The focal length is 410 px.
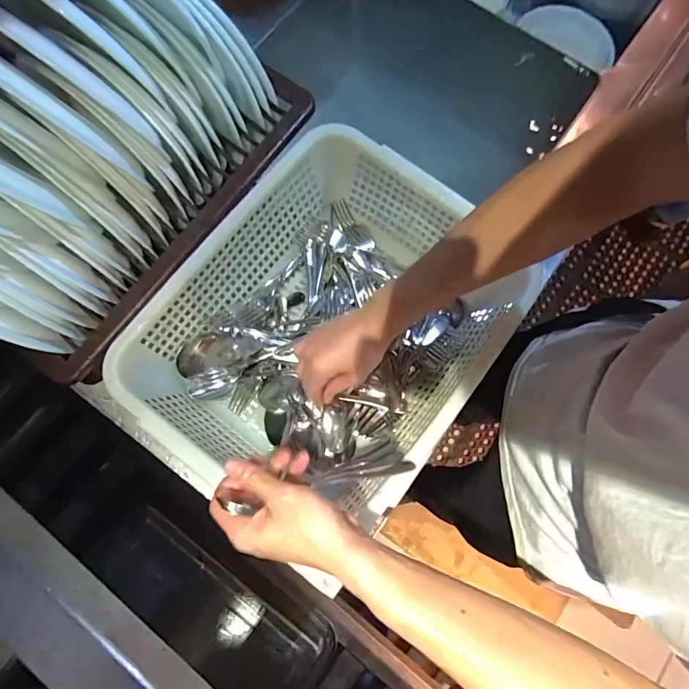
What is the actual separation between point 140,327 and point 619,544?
1.613 feet

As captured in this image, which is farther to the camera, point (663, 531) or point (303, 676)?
point (303, 676)

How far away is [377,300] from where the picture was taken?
1.432 feet

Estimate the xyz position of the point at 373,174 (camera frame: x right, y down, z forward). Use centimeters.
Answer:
(3.9, -22.4, 55.3)

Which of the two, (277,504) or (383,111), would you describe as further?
(383,111)

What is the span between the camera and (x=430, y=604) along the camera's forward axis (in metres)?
0.29

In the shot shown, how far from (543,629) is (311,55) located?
3.064 feet

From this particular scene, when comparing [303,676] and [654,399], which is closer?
[654,399]

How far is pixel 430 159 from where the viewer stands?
0.92 metres

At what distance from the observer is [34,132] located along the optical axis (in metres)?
0.38

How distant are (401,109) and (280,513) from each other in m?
0.84

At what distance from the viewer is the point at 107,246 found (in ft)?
1.54

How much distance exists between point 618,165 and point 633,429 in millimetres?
191

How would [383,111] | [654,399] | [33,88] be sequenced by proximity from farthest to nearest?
1. [383,111]
2. [33,88]
3. [654,399]

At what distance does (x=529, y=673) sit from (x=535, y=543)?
0.22 m

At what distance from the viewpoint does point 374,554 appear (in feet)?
1.02

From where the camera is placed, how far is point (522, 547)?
47.6cm

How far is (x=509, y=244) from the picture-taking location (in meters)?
0.36

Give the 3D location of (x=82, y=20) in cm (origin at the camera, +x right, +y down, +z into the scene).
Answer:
(-23.6, -29.2, 38.0)

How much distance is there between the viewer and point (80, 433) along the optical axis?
0.75 meters

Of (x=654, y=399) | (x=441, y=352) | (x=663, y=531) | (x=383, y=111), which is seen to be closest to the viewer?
(x=663, y=531)

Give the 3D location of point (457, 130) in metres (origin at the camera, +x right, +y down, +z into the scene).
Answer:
(0.239, -0.450, 0.884)

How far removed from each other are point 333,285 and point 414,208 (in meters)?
0.15
